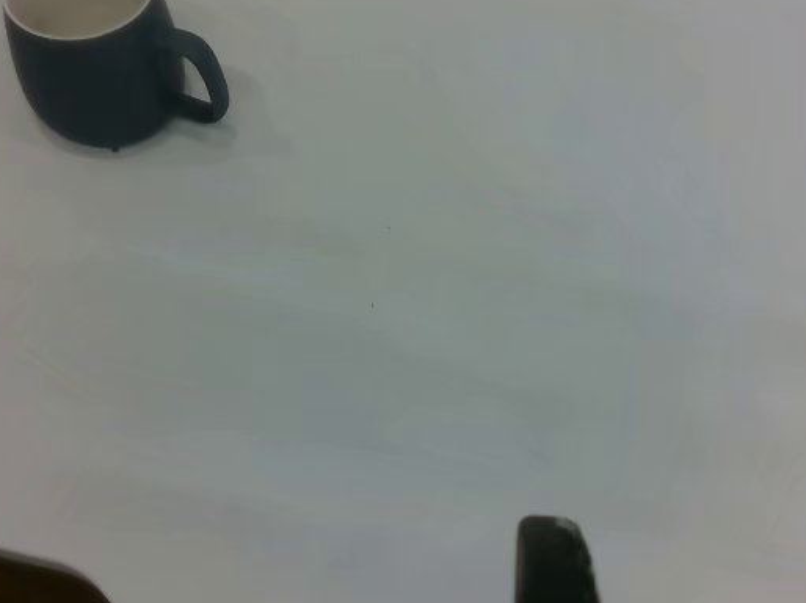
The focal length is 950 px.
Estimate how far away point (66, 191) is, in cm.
56.4
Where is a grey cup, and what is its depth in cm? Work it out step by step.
Location: (93, 52)
Endpoints: (16, 69), (172, 22)
Apparent span = √((172 - 16)² + (69 - 22)²) = 163 px
Real span ≈ 9.1 cm
Distance from the camera = focal length × real span / apparent span = 950 × 9.1 / 163 = 53.0 cm
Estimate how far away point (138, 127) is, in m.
0.57
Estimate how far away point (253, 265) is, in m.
0.54
